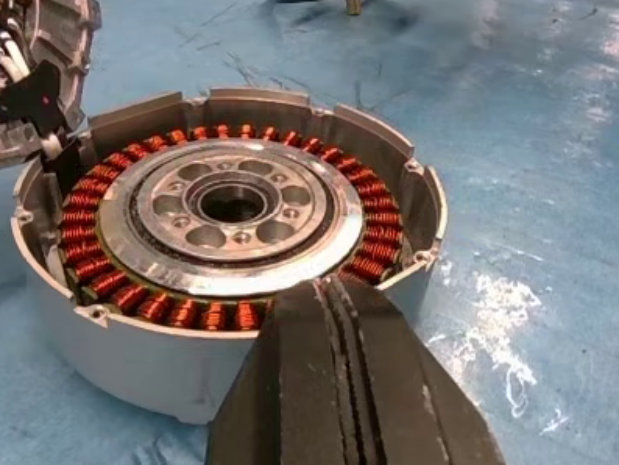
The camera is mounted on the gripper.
**Question:** What's the camera's distance to pixel <315, 423>?
Options: 3.7 inches | 2.6 inches
**Answer:** 2.6 inches

**Question:** how far apart pixel <607, 464> and pixel <371, 422>
Options: 3.5 inches | 1.9 inches
**Answer:** 3.5 inches

**Question:** Judging by depth only, is pixel <251, 130> nearer to the viewer than pixel <607, 464>?
Options: No | Yes
**Answer:** No

**Question:** How much further from the camera does pixel <443, 108> appear to be than pixel <371, 422>?
Options: 15.0 inches | 7.5 inches
**Answer:** 7.5 inches

**Question:** What's the distance from my viewpoint to pixel <156, 106>?
Options: 6.8 inches | 14.5 inches
**Answer:** 6.8 inches

